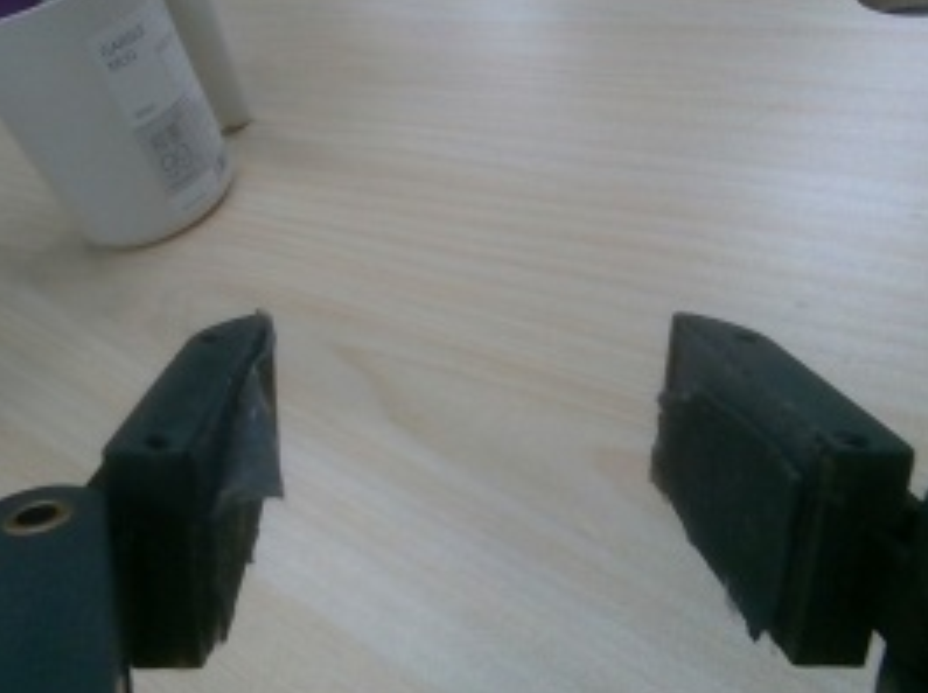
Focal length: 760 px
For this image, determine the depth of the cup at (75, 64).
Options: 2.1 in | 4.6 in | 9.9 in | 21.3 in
9.9 in
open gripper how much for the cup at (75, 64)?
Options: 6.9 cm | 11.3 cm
6.9 cm
